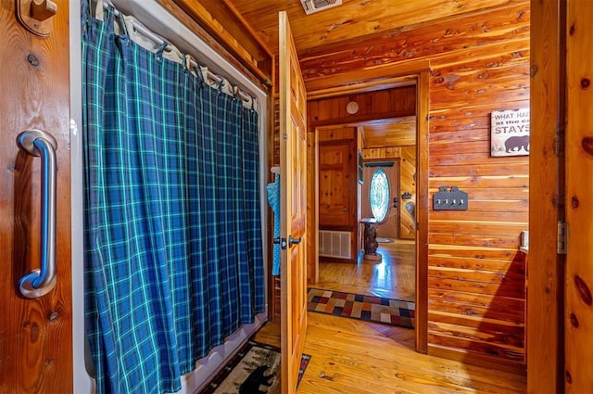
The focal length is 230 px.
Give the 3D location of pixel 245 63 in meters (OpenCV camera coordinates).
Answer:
(-0.41, -1.06, 1.83)

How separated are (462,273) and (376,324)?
889 mm

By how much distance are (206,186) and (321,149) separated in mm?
2999

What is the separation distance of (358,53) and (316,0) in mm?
552

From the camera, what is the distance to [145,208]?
43.0 inches

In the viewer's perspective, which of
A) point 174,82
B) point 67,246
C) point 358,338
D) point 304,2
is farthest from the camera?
point 358,338

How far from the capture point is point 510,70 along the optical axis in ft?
5.11

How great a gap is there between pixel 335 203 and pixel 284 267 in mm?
3029

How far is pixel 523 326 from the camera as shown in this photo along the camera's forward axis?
1549mm

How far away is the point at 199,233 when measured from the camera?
1.38 metres

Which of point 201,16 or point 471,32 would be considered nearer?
point 201,16

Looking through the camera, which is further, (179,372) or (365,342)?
(365,342)

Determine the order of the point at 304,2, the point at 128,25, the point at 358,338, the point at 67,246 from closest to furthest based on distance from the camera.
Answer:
the point at 67,246
the point at 128,25
the point at 304,2
the point at 358,338

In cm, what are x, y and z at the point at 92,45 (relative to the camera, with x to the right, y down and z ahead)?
(-81, -60, 91)

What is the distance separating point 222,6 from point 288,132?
111cm

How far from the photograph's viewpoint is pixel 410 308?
7.89 feet

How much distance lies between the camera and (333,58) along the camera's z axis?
202 centimetres

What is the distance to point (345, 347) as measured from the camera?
1798 millimetres

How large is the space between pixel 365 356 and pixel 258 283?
3.19 ft

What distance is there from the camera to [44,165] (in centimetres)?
53

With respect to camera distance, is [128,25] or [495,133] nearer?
[128,25]

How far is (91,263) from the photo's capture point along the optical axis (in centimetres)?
88

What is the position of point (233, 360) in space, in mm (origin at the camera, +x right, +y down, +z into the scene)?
(-454, 1166, 1643)
